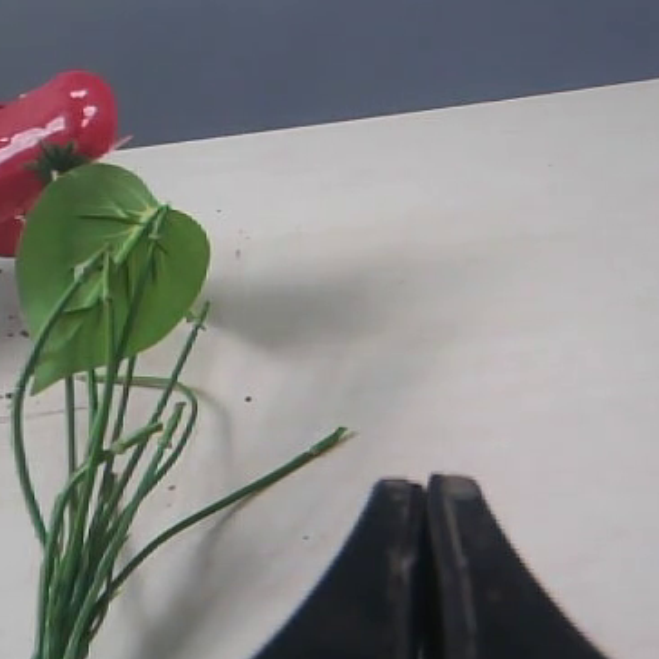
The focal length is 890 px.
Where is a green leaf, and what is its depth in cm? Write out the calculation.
Position in the image: (100, 214)
Opposite edges: (67, 173), (135, 353)
Span in pixels = √((135 − 67)² + (353 − 173)²) = 192 px
Real span ≈ 8.1 cm
Depth = focal length × real span / span in pixels = 890 × 8.1 / 192 = 37.5 cm
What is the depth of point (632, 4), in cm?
90.8
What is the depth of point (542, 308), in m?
0.461
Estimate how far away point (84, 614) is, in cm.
29.3
